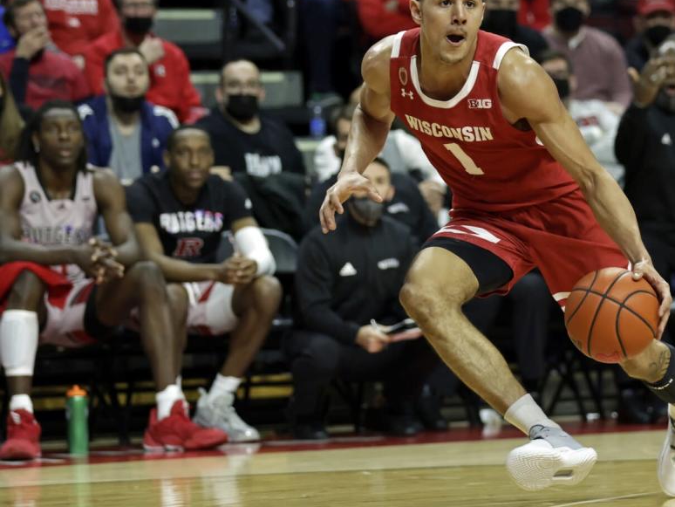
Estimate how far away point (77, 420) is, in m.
13.648
